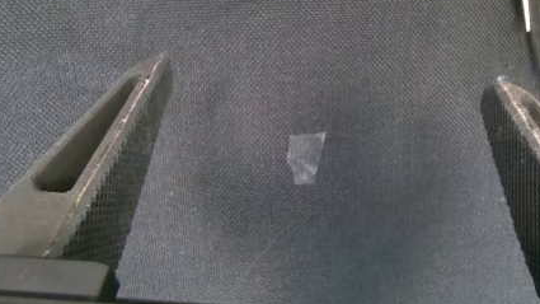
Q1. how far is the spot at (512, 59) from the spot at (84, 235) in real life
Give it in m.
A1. 0.219

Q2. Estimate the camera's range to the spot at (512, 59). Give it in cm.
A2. 20.9

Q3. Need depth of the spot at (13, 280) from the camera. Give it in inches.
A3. 2.6

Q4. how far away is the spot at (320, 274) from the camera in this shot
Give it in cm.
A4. 21.6

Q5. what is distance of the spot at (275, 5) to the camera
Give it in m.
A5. 0.185

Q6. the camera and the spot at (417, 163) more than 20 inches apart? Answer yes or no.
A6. No.

